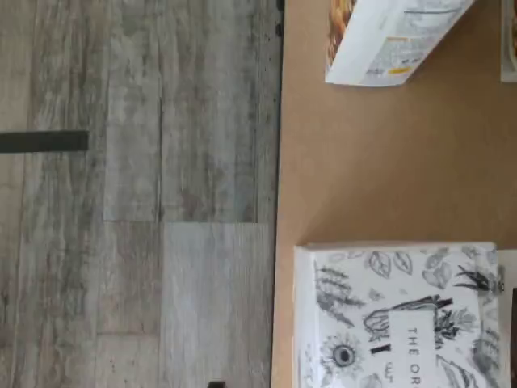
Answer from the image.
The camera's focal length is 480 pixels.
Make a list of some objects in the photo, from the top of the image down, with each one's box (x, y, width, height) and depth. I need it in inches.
white food box: [326, 0, 148, 86], 11.0 in
white food box: [293, 243, 209, 145], 6.4 in

